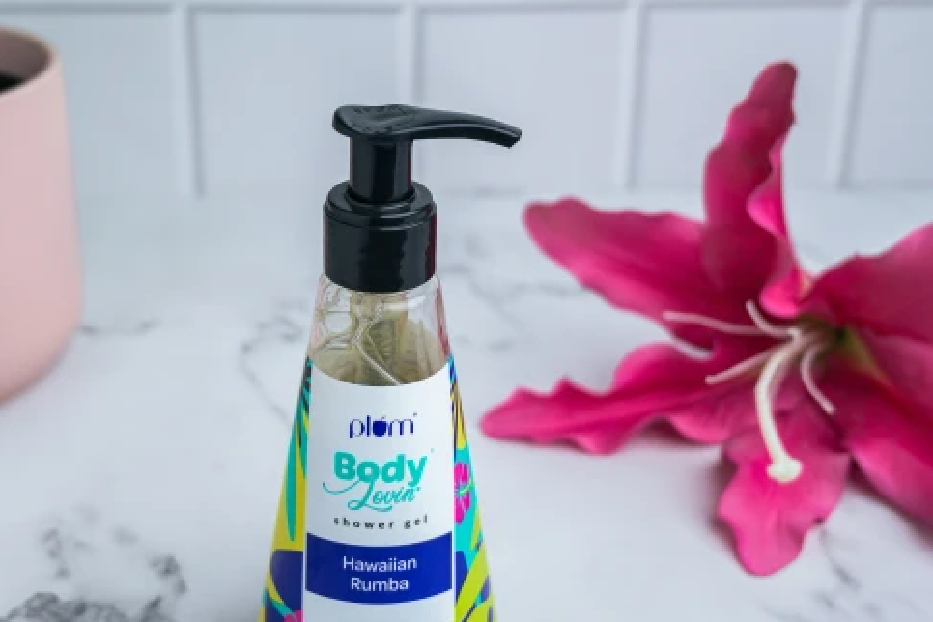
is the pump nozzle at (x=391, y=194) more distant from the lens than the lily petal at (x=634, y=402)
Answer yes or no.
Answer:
no
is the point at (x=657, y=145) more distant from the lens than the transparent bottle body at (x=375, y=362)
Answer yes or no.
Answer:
yes
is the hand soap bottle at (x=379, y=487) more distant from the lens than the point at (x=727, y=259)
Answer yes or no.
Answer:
no
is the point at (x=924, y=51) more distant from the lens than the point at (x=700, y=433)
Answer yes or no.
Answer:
yes
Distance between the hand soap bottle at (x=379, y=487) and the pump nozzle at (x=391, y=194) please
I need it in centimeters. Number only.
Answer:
7.8
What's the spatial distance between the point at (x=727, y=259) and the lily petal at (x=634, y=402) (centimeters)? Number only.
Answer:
5.8
